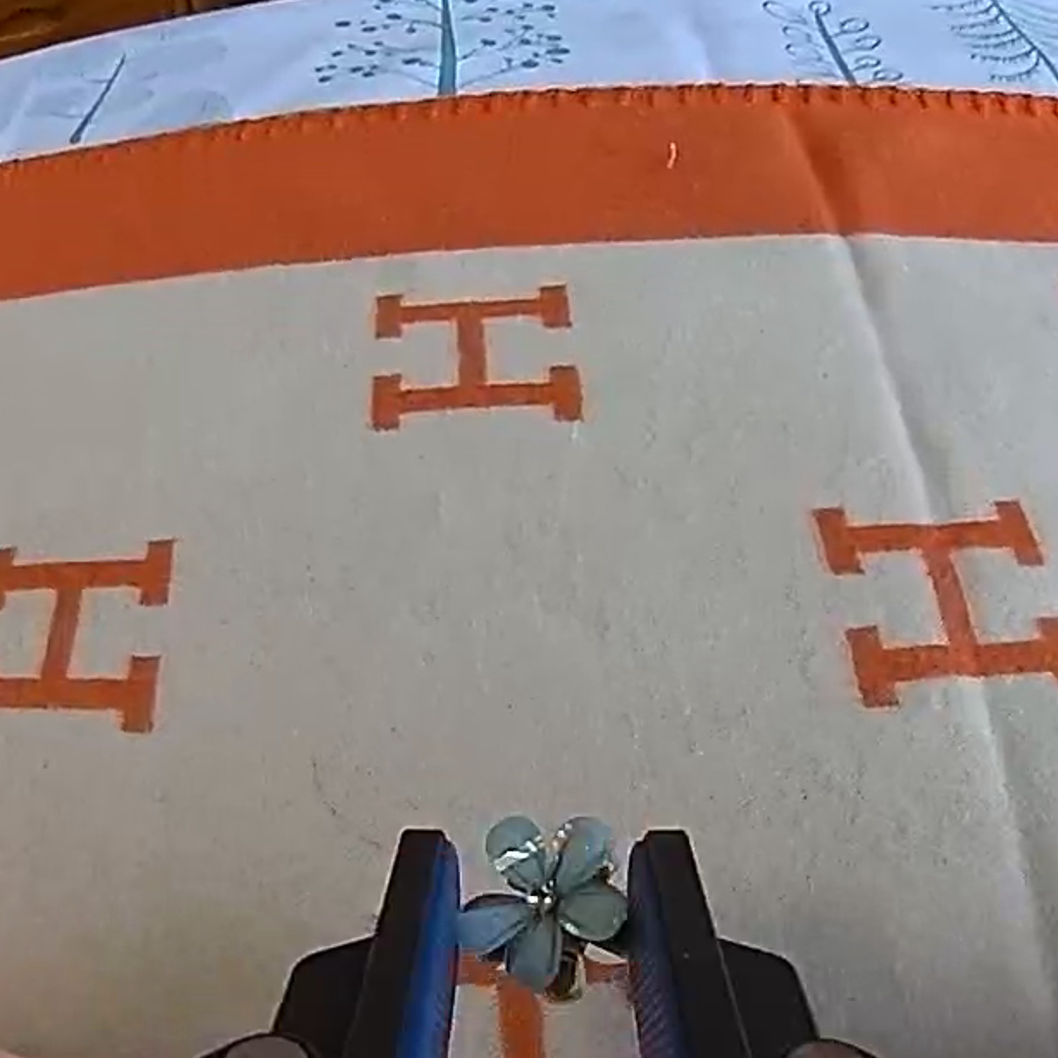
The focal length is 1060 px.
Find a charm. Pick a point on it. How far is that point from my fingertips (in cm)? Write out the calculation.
Where the fingertips would meet: at (523, 878), depth ≈ 13.1 cm
Charm: at (553, 905), depth ≈ 11.8 cm
Ahead = object depth - fingertip depth = 11.8 - 13.1 = -1.3 cm
Right of the fingertips ≈ 0.3 cm
Down from the fingertips ≈ 0.0 cm
Straight-line distance = sqrt(ahead^2 + right^2 + down^2) = sqrt((-1.3)^2 + 0.3^2 + 0.0^2) = 1.3 cm
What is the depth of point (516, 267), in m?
0.250
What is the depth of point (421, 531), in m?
0.208
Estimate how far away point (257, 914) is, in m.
0.167
